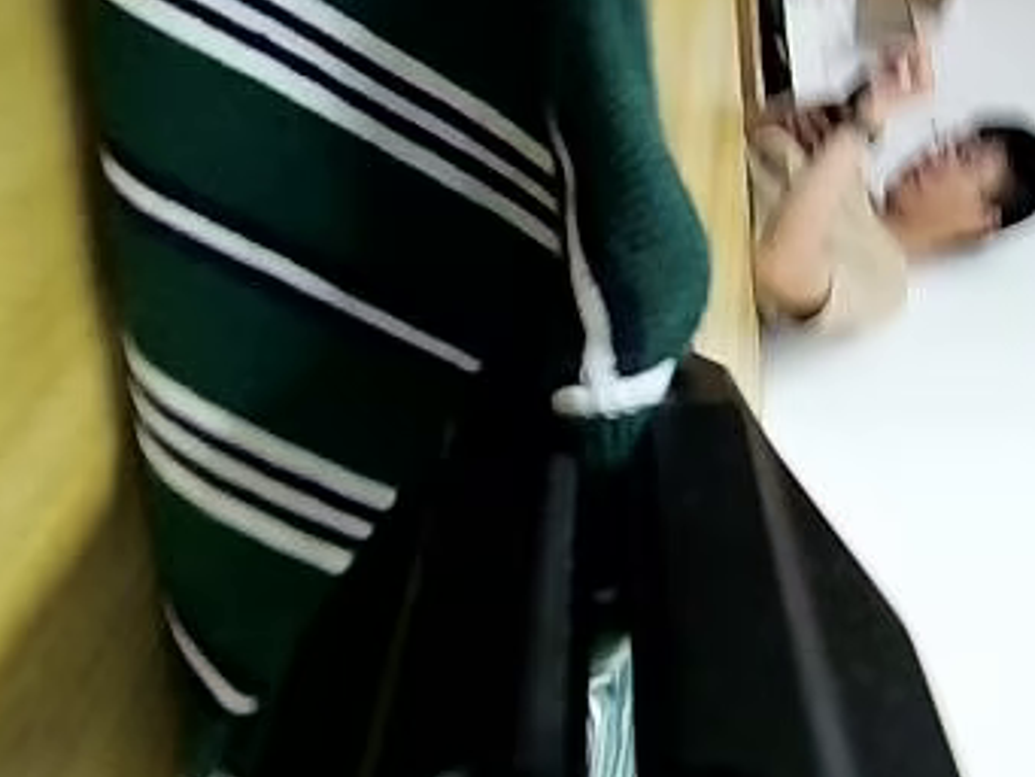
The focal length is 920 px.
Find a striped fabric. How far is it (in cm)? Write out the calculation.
Location: (390, 177)
Endpoints: (102, 154), (660, 128)
Apparent span = sqrt((660 - 102)^2 + (154 - 128)^2) = 559 px
Actual span ≈ 5.1 cm
Depth = focal length * actual span / apparent span = 920 * 5.1 / 559 = 8.4 cm
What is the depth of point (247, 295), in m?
0.089
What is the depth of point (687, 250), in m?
0.079
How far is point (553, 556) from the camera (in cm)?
6.4
